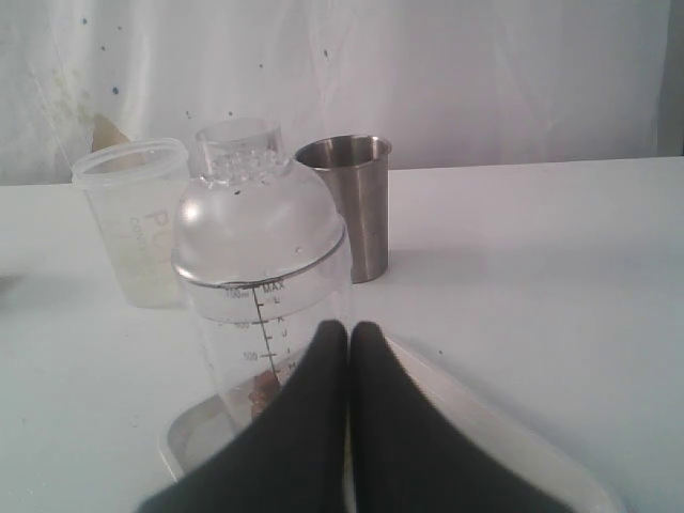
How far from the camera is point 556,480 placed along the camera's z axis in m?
0.291

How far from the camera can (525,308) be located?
43.6 centimetres

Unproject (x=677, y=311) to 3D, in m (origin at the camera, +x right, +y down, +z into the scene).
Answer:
(0.257, 0.061, 0.407)

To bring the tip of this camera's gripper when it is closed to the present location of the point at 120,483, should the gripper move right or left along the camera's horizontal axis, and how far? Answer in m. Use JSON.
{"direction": "left", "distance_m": 0.140}

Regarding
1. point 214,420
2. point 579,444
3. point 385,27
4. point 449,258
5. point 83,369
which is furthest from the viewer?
point 385,27

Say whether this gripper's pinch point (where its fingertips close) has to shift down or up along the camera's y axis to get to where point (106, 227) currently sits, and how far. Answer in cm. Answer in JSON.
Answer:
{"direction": "up", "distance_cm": 3.8}

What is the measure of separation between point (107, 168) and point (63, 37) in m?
0.434

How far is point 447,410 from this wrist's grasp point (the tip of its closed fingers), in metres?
0.254

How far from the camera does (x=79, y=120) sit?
33.61 inches

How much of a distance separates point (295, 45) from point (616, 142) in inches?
18.01

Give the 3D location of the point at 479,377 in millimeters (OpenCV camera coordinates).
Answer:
(98, 103, 373)

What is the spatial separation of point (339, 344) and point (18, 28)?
0.901 metres

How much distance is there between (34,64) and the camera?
0.818 metres

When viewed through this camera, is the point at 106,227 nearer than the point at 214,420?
No

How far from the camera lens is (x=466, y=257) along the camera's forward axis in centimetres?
52.2

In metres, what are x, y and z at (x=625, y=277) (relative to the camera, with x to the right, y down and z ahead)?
(0.244, 0.039, 0.456)

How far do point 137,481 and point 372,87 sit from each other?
572mm

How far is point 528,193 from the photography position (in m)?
0.634

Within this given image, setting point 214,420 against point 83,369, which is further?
point 83,369

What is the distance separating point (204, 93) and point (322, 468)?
31.16 inches

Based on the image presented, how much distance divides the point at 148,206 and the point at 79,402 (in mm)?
165

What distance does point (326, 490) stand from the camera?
0.061 m

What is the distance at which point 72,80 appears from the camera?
2.692 ft

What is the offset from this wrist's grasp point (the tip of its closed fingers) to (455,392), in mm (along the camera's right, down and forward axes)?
(75, 73, 232)

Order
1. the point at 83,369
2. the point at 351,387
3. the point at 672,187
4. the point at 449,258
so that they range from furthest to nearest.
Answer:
the point at 672,187 > the point at 449,258 > the point at 83,369 > the point at 351,387

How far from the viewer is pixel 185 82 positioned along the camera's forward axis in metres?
0.790
